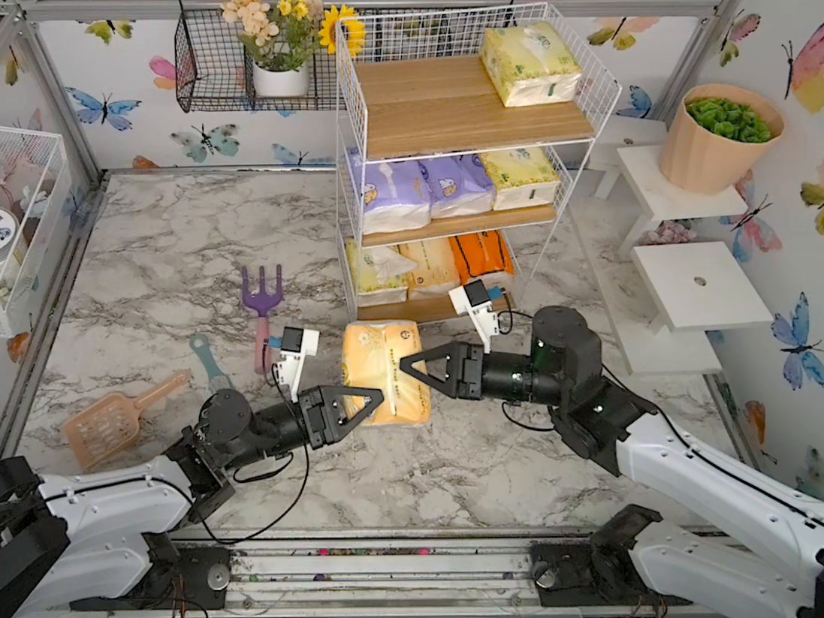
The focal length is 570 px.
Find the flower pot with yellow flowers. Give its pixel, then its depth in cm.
(277, 33), 86.7 cm
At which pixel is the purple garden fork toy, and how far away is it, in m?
(263, 302), 1.026 m
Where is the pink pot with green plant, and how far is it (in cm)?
(717, 132), 79.2 cm
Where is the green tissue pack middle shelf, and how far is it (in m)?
(529, 178), 0.802 m
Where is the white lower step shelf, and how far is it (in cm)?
(695, 286), 86.3 cm
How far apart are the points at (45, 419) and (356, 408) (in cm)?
53.3
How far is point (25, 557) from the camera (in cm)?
42.5
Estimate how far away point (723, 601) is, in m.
0.539
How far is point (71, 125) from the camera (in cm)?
113.9
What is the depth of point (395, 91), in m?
0.759
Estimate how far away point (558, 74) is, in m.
0.711
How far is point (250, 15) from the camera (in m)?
0.843
